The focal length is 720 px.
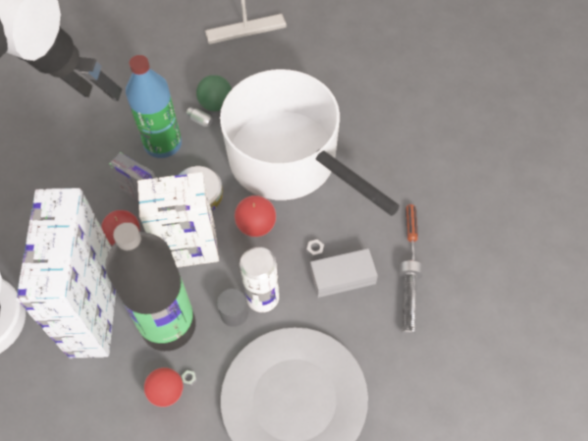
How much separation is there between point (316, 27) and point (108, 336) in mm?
744

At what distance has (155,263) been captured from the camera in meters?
0.933

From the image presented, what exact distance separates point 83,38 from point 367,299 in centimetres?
78.4

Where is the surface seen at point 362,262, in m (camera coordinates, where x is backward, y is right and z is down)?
(-1.176, 0.112, 0.069)

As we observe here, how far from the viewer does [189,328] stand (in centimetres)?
112.8

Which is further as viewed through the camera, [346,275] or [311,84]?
[311,84]

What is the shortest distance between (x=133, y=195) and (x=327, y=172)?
13.44 inches

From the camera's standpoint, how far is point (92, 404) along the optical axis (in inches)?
43.48

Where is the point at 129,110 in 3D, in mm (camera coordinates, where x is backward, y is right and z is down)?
(-1374, -311, -207)

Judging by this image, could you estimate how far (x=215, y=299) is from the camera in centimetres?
118.5

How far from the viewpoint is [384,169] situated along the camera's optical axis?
51.26 inches

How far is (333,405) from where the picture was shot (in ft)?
3.585

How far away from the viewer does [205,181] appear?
1.254 m

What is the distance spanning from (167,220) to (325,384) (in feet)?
1.135

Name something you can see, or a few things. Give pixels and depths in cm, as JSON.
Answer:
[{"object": "cylinder", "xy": [233, 307], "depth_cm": 112.4}, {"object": "bottle", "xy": [150, 288], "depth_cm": 94.1}, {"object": "screwdriver", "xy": [411, 226], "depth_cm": 122.4}, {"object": "box", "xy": [130, 175], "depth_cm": 119.5}]

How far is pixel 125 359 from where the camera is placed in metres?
1.137
